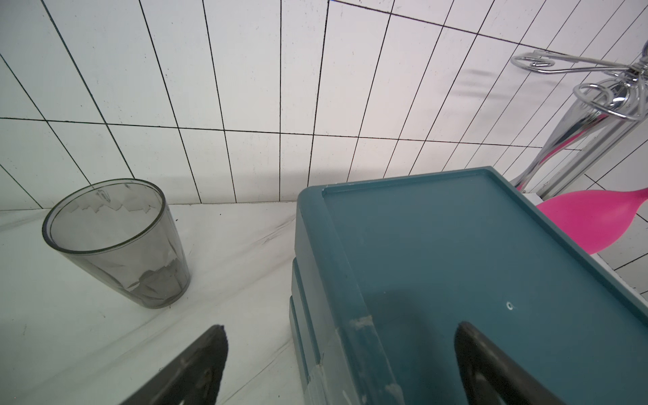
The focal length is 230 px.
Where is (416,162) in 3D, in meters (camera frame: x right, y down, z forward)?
(0.165, -0.078, 0.458)

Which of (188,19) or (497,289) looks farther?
(188,19)

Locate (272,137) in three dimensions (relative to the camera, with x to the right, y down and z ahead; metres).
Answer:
(-0.095, -0.095, 0.350)

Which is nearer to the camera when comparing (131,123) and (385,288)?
(385,288)

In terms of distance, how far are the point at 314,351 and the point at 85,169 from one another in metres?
0.399

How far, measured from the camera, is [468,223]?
0.160m

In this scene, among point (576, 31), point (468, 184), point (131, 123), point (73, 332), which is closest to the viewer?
point (468, 184)

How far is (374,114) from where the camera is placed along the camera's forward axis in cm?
36.4

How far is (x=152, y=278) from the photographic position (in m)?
0.234

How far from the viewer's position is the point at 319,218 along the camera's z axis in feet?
0.437

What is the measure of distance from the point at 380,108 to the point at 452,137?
172mm

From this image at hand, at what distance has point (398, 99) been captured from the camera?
0.355 m

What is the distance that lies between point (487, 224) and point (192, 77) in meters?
0.340

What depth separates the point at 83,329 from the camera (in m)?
0.253

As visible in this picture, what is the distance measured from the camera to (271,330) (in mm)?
286

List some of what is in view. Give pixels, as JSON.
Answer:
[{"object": "grey tumbler", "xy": [115, 242]}]

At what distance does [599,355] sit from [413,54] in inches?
13.08

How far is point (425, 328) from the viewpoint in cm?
10.7
